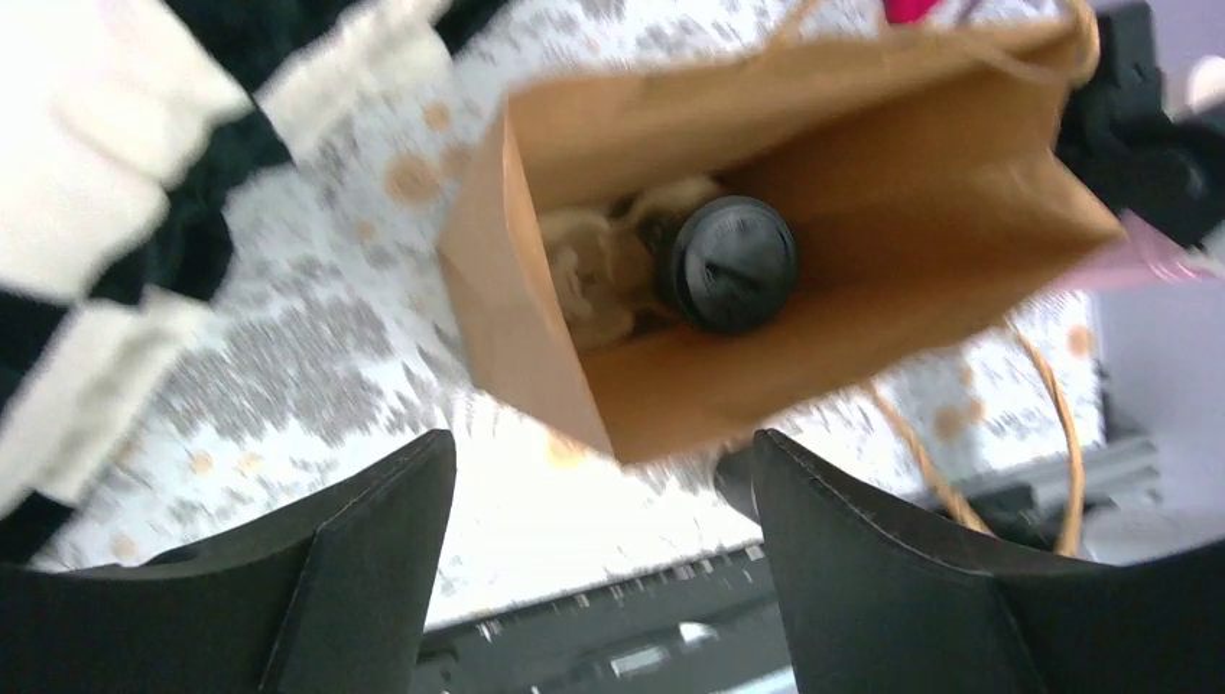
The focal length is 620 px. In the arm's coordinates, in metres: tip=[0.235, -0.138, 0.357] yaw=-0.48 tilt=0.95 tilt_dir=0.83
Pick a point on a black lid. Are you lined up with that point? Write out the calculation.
Black lid: pixel (733, 268)
Where the gripper would land if it went straight down: (460, 389)
Error right in the image ≈ 0.157 m
Error up in the image ≈ 0.081 m
Image right, in the arm's axes = (cos(yaw), sin(yaw)) = (cos(-0.48), sin(-0.48)) = (0.887, -0.462)
Image up, in the arm's axes = (-sin(yaw), cos(yaw)) = (0.462, 0.887)
Move = error right × image right + error up × image up = 0.157 × (0.887, -0.462) + 0.081 × (0.462, 0.887) = (0.177, -0.001) m
Target = tip + move = (0.235, -0.138) + (0.177, -0.001) = (0.412, -0.139) m
Length of the move = √(0.177² + (-0.001)²) = 0.177 m
Lined up (within 0.02 m)? 0.177 ≥ 0.02, so no
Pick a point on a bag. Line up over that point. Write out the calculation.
Bag: pixel (886, 136)
Where the gripper would land if it went straight down: (460, 389)
Error right in the image ≈ 0.205 m
Error up in the image ≈ 0.143 m
Image right, in the arm's axes = (cos(yaw), sin(yaw)) = (cos(-0.48), sin(-0.48)) = (0.887, -0.462)
Image up, in the arm's axes = (-sin(yaw), cos(yaw)) = (0.462, 0.887)
Move = error right × image right + error up × image up = 0.205 × (0.887, -0.462) + 0.143 × (0.462, 0.887) = (0.248, 0.032) m
Target = tip + move = (0.235, -0.138) + (0.248, 0.032) = (0.483, -0.106) m
Length of the move = √(0.248² + 0.032²) = 0.250 m
Lined up before the move (within 0.02 m)? 0.250 ≥ 0.02, so no
